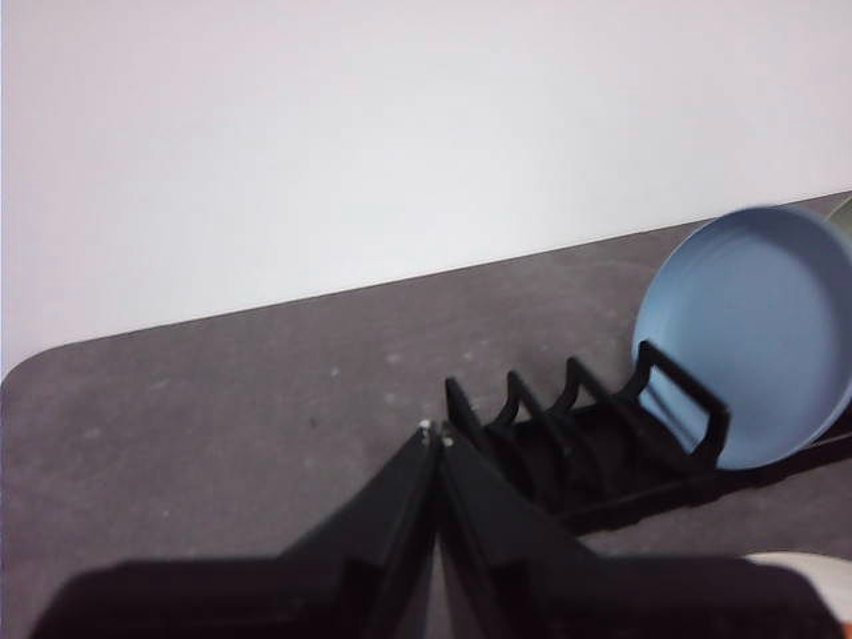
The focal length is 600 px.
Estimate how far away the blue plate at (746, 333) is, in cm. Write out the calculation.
Real size ≈ 19.8 cm
Edges: (741, 211), (741, 470)
Size in pixels = 470 − 211 = 259 px
Depth = focal length × real size / size in pixels = 600 × 19.8 / 259 = 45.9 cm
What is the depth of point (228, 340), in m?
0.725
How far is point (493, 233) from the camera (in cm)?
83.9
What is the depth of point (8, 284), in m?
0.715
